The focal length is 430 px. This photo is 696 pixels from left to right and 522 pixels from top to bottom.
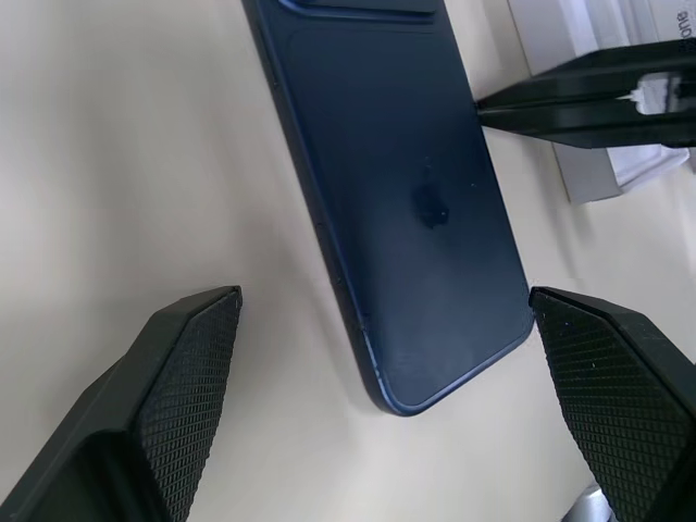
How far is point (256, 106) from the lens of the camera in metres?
0.108

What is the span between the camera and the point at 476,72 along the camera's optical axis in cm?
16.7

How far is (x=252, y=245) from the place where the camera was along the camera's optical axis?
103 millimetres

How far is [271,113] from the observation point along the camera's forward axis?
11.0 centimetres

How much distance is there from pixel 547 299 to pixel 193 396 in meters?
0.075

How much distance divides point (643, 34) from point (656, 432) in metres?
0.248

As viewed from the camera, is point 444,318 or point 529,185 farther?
point 529,185

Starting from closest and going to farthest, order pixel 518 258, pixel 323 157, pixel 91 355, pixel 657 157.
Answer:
pixel 91 355 → pixel 323 157 → pixel 518 258 → pixel 657 157

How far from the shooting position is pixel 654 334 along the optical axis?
7.0 centimetres

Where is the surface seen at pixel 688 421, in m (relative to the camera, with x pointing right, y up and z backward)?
(0.045, -0.021, -0.056)

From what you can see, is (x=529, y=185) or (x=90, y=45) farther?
(x=529, y=185)

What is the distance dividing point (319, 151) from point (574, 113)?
93 millimetres

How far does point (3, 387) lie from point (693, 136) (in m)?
0.191

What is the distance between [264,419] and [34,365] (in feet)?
0.155

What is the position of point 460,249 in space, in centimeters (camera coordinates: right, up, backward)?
(3.7, 0.5, -14.0)

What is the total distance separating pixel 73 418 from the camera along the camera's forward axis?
0.188 feet

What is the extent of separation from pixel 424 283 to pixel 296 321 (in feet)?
0.140

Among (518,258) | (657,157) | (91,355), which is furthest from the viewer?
(657,157)

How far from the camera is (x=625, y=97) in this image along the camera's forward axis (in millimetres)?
138

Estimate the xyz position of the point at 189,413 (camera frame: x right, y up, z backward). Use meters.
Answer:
(-0.026, -0.025, -0.070)

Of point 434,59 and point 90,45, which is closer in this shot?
point 90,45

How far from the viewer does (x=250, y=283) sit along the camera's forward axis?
102mm

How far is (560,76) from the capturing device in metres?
0.143
